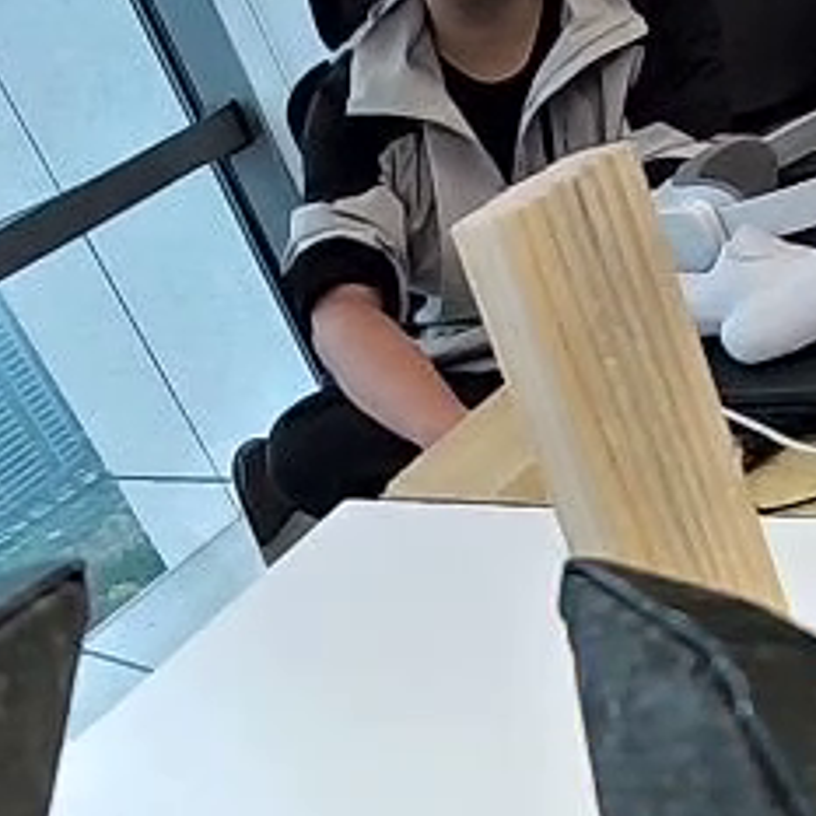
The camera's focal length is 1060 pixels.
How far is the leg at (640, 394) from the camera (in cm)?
21.3
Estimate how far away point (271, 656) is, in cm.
57.9
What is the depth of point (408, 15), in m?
1.109
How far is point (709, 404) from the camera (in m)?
0.214
